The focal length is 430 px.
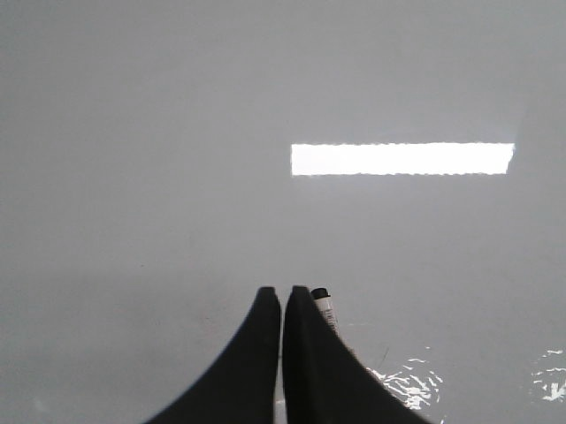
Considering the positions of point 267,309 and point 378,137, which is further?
point 378,137

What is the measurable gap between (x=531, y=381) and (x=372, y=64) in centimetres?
30.2

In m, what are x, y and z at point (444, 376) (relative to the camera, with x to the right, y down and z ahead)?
(0.123, 0.140, 0.337)

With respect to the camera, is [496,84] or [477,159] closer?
[477,159]

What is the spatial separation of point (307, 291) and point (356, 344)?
0.833 ft

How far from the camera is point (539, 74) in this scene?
429 millimetres

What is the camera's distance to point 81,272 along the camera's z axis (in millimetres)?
343

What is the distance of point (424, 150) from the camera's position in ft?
1.308

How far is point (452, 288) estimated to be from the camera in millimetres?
359

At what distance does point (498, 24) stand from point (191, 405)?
489 mm

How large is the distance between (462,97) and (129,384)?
0.378 m

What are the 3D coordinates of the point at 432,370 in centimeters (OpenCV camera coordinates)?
(11.4, 13.5, 33.7)

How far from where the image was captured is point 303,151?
15.38 inches

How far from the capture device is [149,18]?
0.422m

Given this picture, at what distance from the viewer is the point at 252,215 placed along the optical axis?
36.8 centimetres

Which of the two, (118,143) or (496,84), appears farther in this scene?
(496,84)

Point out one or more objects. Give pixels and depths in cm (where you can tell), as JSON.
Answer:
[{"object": "marker", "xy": [324, 304]}, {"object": "board", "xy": [177, 132], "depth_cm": 38.8}]

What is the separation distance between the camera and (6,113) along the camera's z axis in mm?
382
